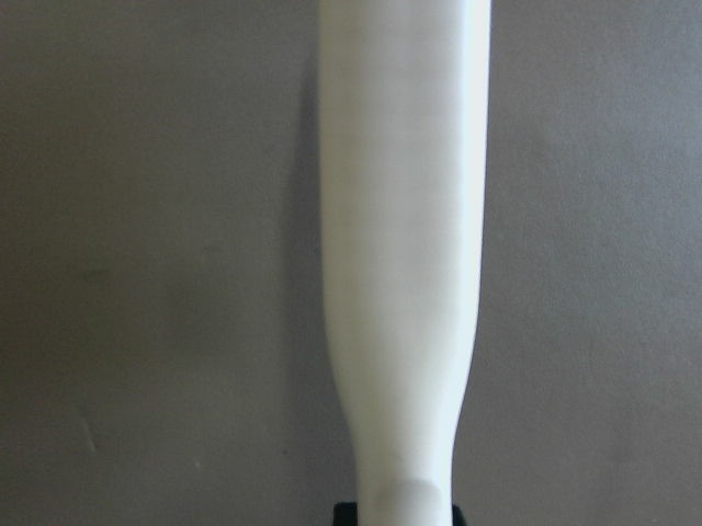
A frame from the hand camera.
[request] Looking at this photo, what's the depth of the surface at (272, 228)?
a. 36.1 cm b. 102.0 cm c. 21.5 cm d. 60.7 cm
[reply] c
[request] What's the depth of the surface at (394, 347) in this frame?
a. 5.4 cm b. 11.8 cm c. 25.5 cm
[reply] b
[request] Tell me the distance from the viewpoint to the surface at (131, 194).
a. 64.5 cm b. 36.9 cm c. 21.1 cm
[reply] c
[request] What's the distance from my viewpoint to the surface at (293, 289)?
a. 21.6 cm b. 37.4 cm
[reply] a
